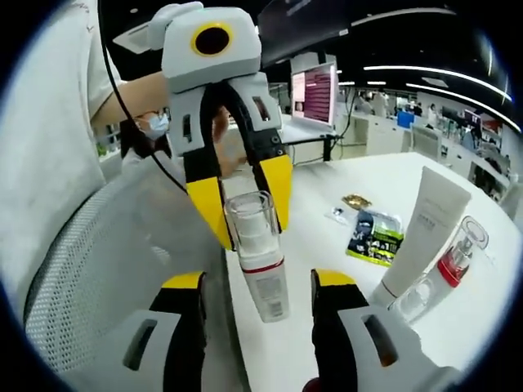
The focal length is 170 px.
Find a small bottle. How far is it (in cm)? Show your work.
Pixel: (249, 211)
Opposite edges: (239, 262), (281, 253)
Span in pixels = √((281 - 239)² + (262 - 253)²) = 43 px
Actual span ≈ 2.6 cm
Distance = focal length × actual span / span in pixels = 170 × 2.6 / 43 = 10.3 cm
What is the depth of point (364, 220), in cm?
32.3
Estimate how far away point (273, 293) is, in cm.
11.2
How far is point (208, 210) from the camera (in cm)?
10.3
